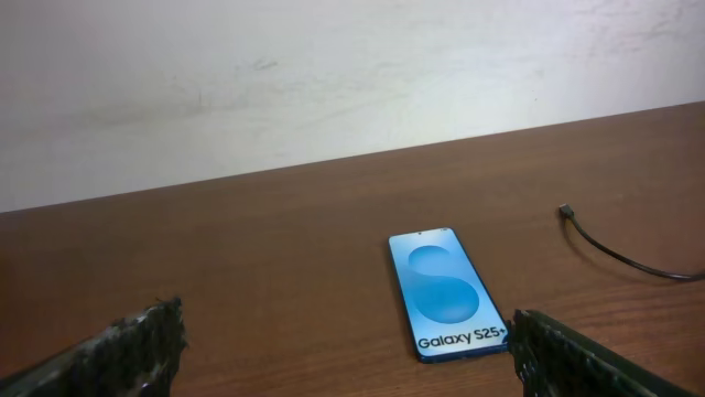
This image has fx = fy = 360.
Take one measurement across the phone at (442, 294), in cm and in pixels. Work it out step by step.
True span ≈ 7.5 cm
Endpoints: (405, 304), (483, 285)
Span in pixels = √((483 - 405)² + (304 - 285)²) = 80 px
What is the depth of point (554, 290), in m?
0.321
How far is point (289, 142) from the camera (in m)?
0.618
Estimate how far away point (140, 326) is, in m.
0.081
